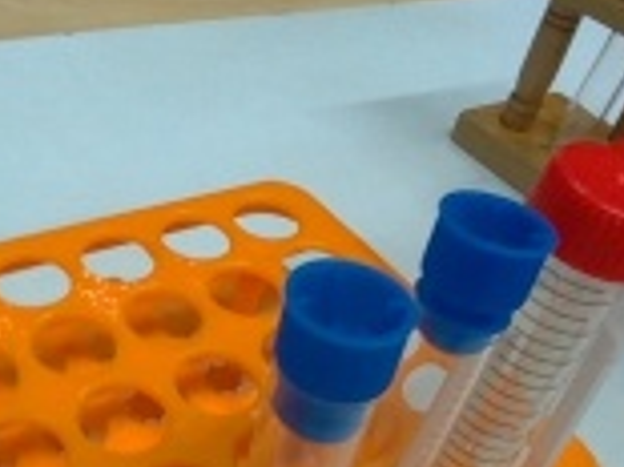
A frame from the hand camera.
Depth estimate for point (90,428), please.
[a] 30 cm
[b] 10 cm
[c] 17 cm
[c] 17 cm
dist the red-capped tube at pixel (593,303) to point (175,154)?
[a] 23 cm
[b] 37 cm
[a] 23 cm
What's the range from the camera to point (452,138)?
[a] 73 cm
[b] 21 cm
[c] 40 cm
[d] 12 cm
[c] 40 cm
Estimate the distance that separates point (388,199) and point (90,428).
[a] 11 cm
[b] 20 cm
[b] 20 cm
Taking depth into account, what's the distance between point (295,26) and point (452,138)?
[a] 8 cm
[b] 12 cm
[c] 6 cm
[d] 4 cm
[b] 12 cm
Let me know the depth of the red-capped tube at pixel (593,303).
[a] 13 cm
[b] 7 cm
[a] 13 cm
